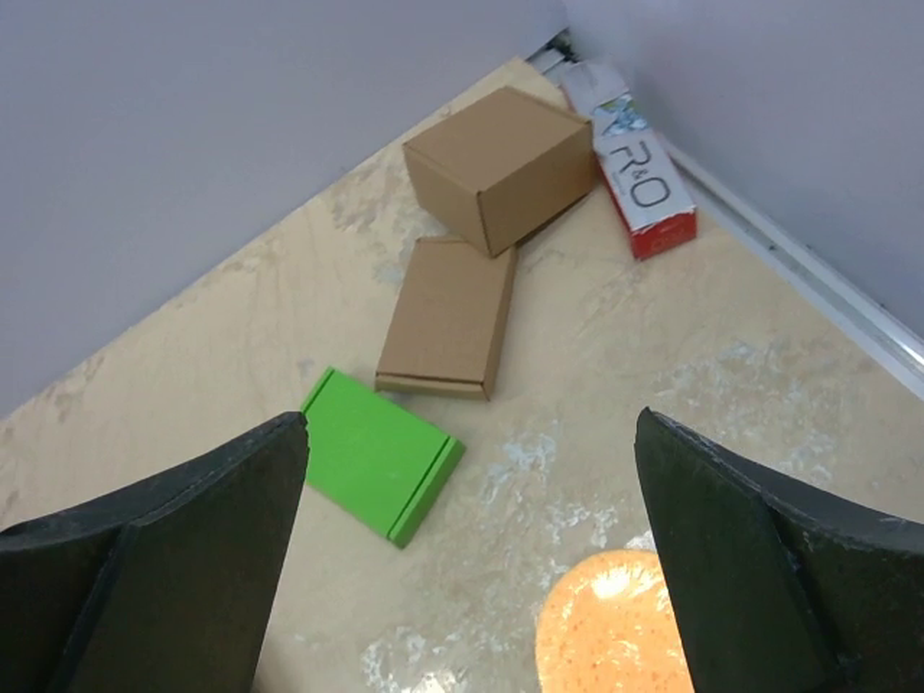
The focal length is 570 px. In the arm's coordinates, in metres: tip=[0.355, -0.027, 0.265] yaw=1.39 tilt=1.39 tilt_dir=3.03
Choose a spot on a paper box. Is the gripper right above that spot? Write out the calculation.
Paper box: at (383, 462)
Going straight down, the gripper lands at: (594, 553)
Offset right in the image ≈ -0.143 m
Offset up in the image ≈ 0.071 m
Image right, in the arm's axes = (cos(yaw), sin(yaw)) = (cos(1.39), sin(1.39)) = (0.180, 0.984)
Image up, in the arm's axes = (-sin(yaw), cos(yaw)) = (-0.984, 0.180)
Move = offset right · image right + offset up · image up = -0.143 · (0.180, 0.984) + 0.071 · (-0.984, 0.180) = (-0.096, -0.128) m
Target = tip + move = (0.355, -0.027) + (-0.096, -0.128) = (0.259, -0.155) m
Distance to move = √((-0.096)² + (-0.128)²) = 0.160 m
Lined up (within 0.02 m)? 0.160 ≥ 0.02, so no
